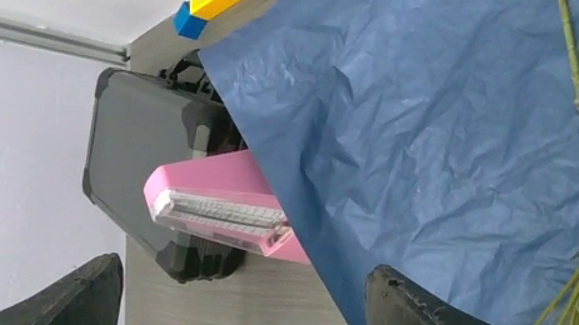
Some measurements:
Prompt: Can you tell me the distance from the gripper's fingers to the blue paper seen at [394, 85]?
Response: Measured at the fingertips, my distance to the blue paper is 37.6 centimeters.

